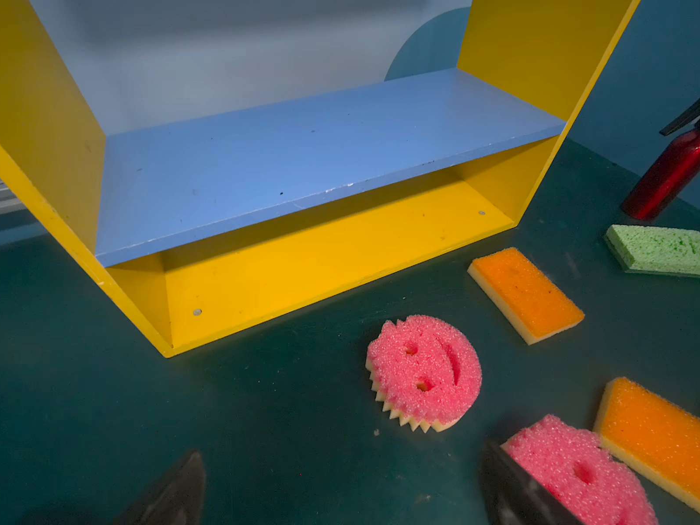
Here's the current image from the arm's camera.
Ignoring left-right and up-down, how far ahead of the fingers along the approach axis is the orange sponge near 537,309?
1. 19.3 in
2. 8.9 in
2
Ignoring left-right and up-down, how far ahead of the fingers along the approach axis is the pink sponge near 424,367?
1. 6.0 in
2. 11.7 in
1
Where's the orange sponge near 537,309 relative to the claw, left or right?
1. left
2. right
2
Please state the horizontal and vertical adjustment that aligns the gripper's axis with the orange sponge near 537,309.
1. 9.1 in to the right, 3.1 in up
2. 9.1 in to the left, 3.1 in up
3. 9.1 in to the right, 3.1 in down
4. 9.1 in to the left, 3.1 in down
3
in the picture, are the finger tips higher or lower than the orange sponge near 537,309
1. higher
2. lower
2
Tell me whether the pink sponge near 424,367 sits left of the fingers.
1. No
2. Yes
1
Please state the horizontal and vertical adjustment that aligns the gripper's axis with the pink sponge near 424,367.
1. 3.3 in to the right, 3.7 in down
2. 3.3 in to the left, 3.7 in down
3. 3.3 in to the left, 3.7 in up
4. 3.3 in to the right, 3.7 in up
1
